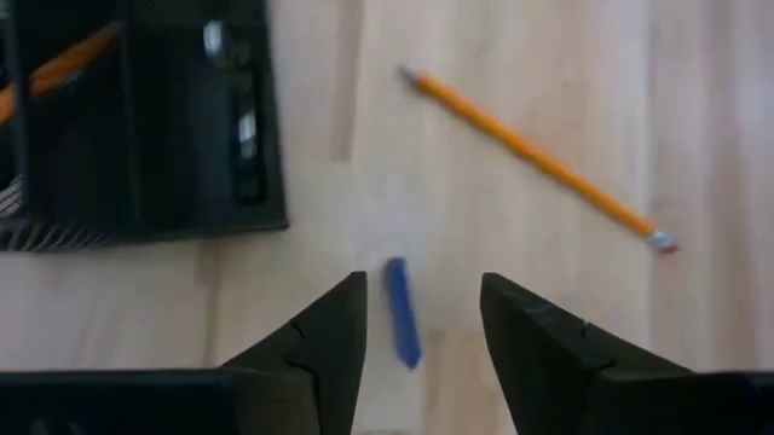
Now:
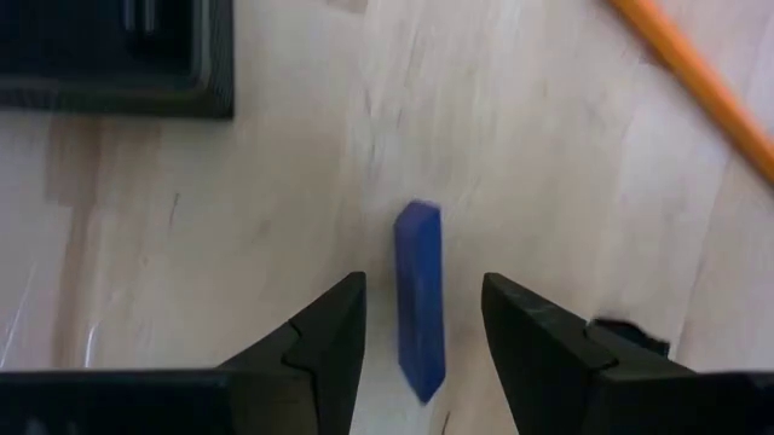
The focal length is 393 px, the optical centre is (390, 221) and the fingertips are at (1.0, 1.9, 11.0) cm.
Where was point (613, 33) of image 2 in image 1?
[491, 144]
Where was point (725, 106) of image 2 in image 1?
[568, 176]
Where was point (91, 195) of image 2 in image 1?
[217, 280]
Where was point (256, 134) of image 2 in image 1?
[302, 236]
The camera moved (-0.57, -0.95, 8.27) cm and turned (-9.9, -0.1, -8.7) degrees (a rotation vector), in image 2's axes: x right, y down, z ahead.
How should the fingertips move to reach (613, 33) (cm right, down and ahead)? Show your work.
Match in image 1: (491, 144)
Lens distortion: small
Corrected for the turn = (491, 144) rotated by (9.9, 0.1, 8.7) degrees = (513, 88)
Disparity in x = 513 − 613 = -100 px
Pixels from centre = 513 − 390 = 123 px
Depth = (focal length × move right − pixels from centre × move ahead) / disparity = (393 × (-0.57) − 123 × 8.27) / (-100) = (-224.01 − 1017.21) / (-100) = -1241.22 / (-100) = 12.4 cm
Right of the camera = (x − centre x) × depth / focal length = (613 − 390) × 12.4 / 393 = 7.0 cm
Down from the camera = (y − centre y) × depth / focal length = (33 − 221) × 12.4 / 393 = -5.9 cm
From the fingertips = (right, down, depth) − fingertips = (7.0, -5.9, 12.4) − (1.0, 1.9, 11.0) = (6.0, -7.8, 1.4) cm
Between the fingers? no
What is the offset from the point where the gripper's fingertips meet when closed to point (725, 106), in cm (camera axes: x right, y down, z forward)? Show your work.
Match in image 1: (568, 176)
Lens distortion: small
Corrected for the turn = (568, 176) rotated by (9.9, 0.1, 8.7) degrees = (584, 134)
Disparity in x = 584 − 725 = -141 px
Pixels from centre = 584 − 390 = 194 px
Depth = (focal length × move right − pixels from centre × move ahead) / disparity = (393 × (-0.57) − 194 × 8.27) / (-141) = (-224.01 − 1604.38) / (-141) = -1828.39 / (-141) = 13.0 cm
Right of the camera = (x − centre x) × depth / focal length = (725 − 390) × 13.0 / 393 = 11.1 cm
Down from the camera = (y − centre y) × depth / focal length = (106 − 221) × 13.0 / 393 = -3.8 cm
From the fingertips = (right, down, depth) − fingertips = (11.1, -3.8, 13.0) − (1.0, 1.9, 11.0) = (10.1, -5.7, 2.0) cm
Between the fingers? no
